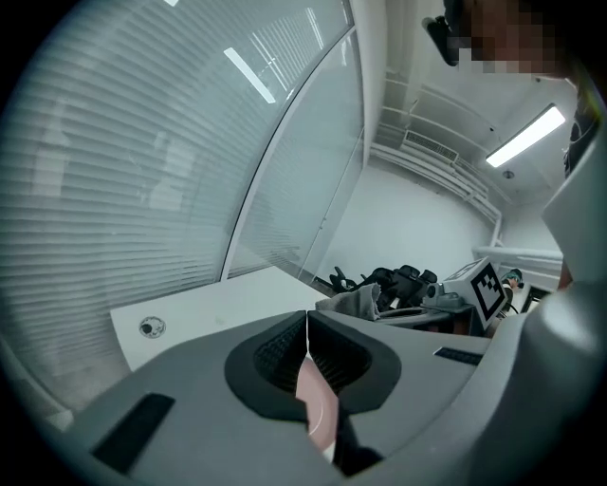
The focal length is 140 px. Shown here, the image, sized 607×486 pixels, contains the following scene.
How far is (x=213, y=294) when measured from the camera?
42.1 cm

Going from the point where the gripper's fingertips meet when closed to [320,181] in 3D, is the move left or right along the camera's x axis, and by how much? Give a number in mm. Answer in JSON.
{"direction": "right", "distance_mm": 105}

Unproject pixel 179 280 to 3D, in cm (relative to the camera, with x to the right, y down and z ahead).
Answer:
(-39.6, 12.4, 36.4)

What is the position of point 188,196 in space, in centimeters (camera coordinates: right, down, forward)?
(-29.3, -11.6, 29.6)

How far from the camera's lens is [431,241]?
6.736 ft

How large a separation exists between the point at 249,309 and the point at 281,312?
117 mm

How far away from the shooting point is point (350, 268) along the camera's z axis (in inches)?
95.85

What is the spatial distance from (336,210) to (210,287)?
5.428ft

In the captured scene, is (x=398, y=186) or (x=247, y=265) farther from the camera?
(x=398, y=186)

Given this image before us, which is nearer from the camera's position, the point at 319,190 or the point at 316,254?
the point at 319,190

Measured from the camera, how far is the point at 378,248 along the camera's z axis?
7.557 feet

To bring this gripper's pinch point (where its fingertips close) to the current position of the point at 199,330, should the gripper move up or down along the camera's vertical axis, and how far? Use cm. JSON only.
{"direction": "down", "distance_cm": 17.0}

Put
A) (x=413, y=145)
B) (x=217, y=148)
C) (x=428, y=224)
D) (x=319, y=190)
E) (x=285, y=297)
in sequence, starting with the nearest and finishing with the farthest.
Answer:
(x=217, y=148), (x=285, y=297), (x=319, y=190), (x=413, y=145), (x=428, y=224)

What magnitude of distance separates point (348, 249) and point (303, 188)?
183.5cm

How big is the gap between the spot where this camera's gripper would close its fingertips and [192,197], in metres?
0.40

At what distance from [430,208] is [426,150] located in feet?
3.29

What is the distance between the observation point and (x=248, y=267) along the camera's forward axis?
67.5 cm

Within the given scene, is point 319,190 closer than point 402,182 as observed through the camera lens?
Yes

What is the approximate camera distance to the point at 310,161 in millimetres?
758

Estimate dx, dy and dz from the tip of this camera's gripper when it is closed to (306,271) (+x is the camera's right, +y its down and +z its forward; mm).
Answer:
(24, 347, 1757)

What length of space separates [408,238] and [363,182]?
4.124 ft

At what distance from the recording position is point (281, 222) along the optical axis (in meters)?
0.78

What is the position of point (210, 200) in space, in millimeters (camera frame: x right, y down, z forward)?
(-270, -117, 360)

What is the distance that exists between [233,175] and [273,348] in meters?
0.46

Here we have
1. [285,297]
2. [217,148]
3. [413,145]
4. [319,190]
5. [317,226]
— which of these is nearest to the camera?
[217,148]

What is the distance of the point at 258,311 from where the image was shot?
449mm

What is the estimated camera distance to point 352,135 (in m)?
1.14
